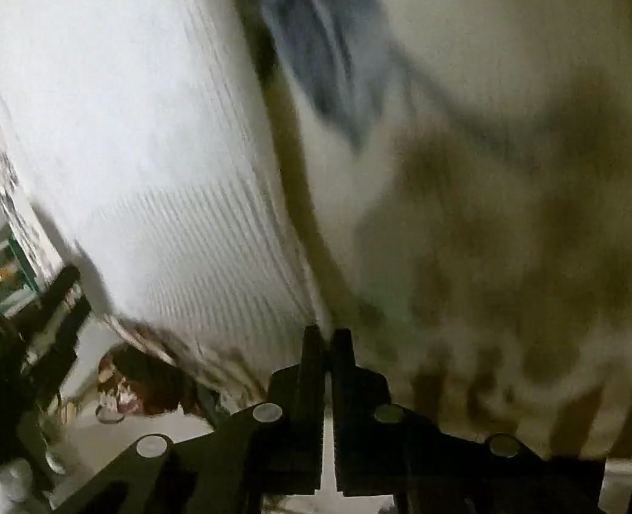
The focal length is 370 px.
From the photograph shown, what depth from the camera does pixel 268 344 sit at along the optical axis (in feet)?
0.474

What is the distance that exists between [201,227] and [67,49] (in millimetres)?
99

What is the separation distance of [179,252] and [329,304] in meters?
0.066

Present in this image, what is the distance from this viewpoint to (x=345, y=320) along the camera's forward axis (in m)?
0.111

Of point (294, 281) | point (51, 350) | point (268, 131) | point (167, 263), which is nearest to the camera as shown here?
point (268, 131)

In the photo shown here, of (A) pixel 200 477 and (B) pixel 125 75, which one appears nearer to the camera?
(A) pixel 200 477

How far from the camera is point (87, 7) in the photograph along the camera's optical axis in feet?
0.304

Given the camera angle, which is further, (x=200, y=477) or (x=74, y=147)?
(x=74, y=147)

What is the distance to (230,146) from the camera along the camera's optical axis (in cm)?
9.6

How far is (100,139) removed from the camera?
13.0cm

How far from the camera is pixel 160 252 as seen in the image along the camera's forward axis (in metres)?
0.149

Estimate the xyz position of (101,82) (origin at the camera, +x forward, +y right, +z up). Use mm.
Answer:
(110, -80, 63)

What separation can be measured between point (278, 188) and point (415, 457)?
0.072 meters

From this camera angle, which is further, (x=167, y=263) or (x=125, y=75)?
(x=167, y=263)

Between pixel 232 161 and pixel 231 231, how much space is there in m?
0.025

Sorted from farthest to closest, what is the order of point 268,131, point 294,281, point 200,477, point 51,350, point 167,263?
point 51,350 → point 167,263 → point 294,281 → point 268,131 → point 200,477

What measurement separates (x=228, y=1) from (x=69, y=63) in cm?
9.6

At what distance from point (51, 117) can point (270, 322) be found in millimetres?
152

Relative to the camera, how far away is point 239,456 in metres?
0.066

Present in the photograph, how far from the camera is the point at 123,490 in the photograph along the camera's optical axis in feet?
0.184

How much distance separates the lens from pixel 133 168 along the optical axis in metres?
0.127

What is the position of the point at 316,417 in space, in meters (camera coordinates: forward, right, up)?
(0.081, 0.000, -0.037)

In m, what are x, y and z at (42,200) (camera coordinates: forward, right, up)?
(0.215, -0.199, 0.038)
